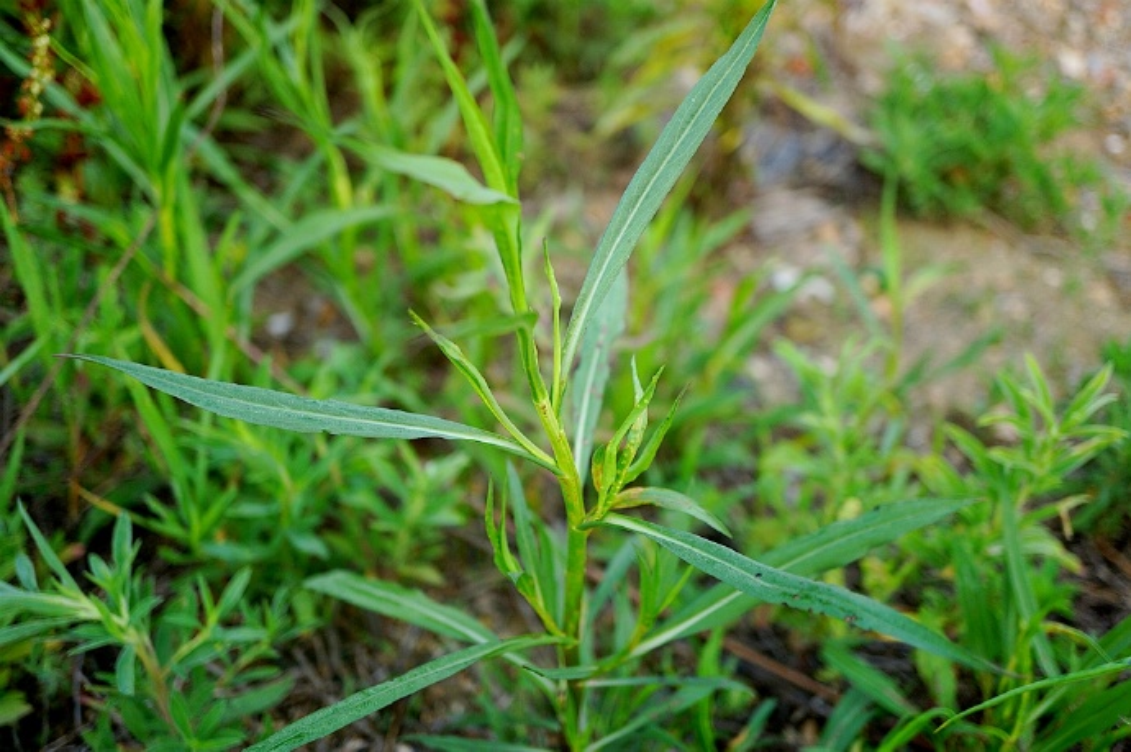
Query: I need the width of the clump of grass @ column 982, row 141. Use centimeters. Just the number.
Result: 21.0
Query: the depth at the clump of grass @ column 982, row 141? Use centimeters. Just the number.
Result: 92.2
